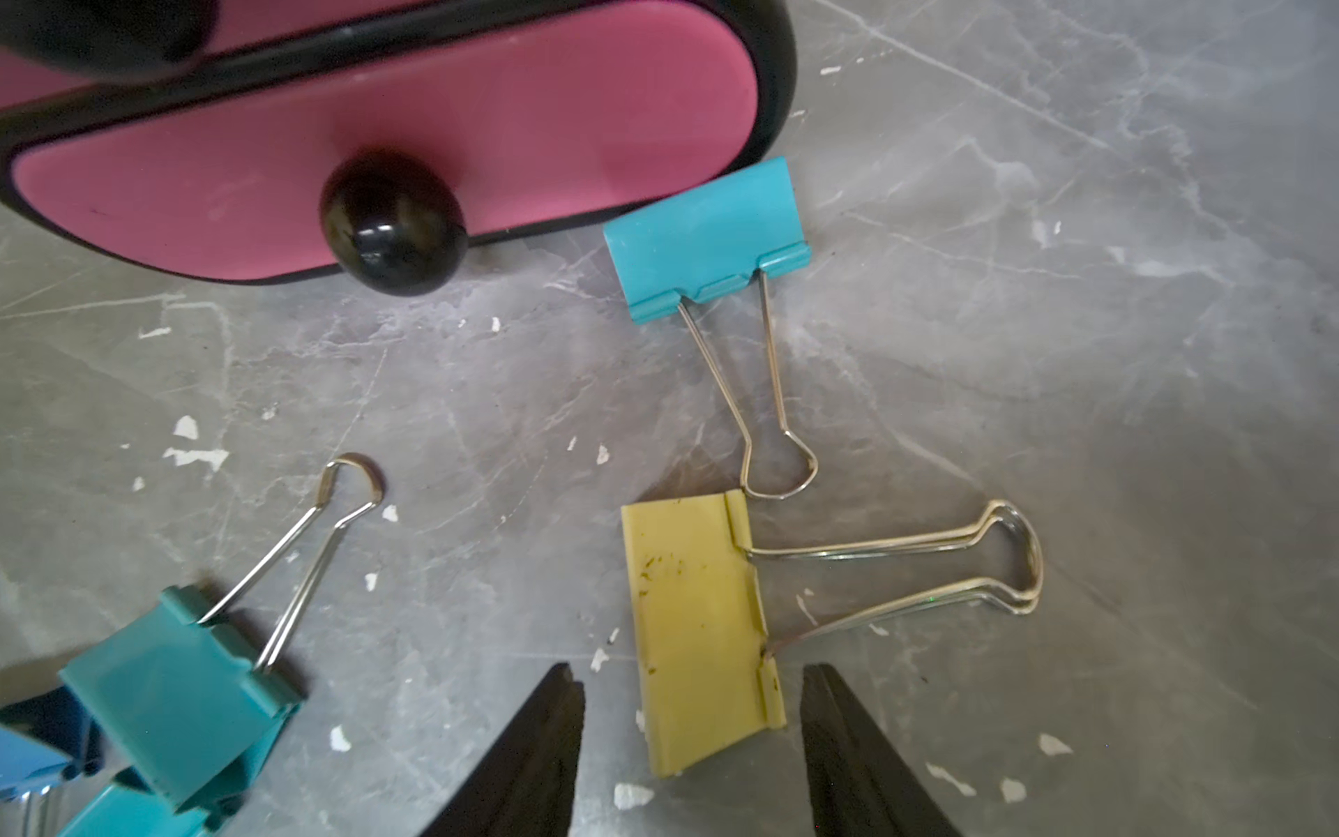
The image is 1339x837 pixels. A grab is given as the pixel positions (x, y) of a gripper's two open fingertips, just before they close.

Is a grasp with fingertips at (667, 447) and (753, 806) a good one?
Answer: Yes

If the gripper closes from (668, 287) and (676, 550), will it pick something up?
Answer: No

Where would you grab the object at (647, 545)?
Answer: [[667, 429], [730, 831]]

